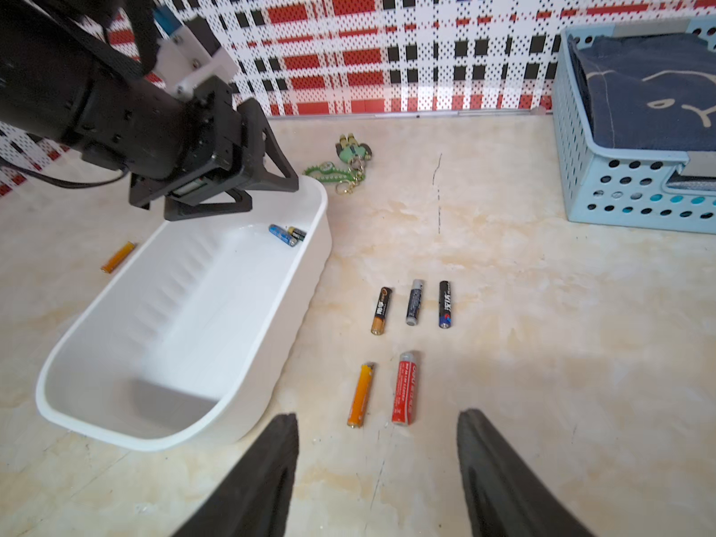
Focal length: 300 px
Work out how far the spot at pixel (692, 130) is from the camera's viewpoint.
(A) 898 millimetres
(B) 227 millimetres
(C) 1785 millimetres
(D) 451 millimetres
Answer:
B
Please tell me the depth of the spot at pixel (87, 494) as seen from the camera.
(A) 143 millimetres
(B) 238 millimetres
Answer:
B
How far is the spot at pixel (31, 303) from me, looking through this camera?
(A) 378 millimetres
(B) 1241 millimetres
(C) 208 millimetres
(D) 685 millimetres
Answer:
A
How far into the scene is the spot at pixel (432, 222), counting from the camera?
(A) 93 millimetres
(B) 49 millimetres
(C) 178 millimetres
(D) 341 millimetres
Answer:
D
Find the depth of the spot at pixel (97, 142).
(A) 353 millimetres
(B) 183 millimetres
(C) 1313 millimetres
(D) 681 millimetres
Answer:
B
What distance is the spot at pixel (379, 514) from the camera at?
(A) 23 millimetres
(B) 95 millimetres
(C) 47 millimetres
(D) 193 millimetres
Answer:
D
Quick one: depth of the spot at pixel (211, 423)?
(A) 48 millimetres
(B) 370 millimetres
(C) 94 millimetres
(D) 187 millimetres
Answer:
D
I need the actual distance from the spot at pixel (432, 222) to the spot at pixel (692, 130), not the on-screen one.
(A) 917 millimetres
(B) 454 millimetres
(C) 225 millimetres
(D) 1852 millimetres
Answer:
C
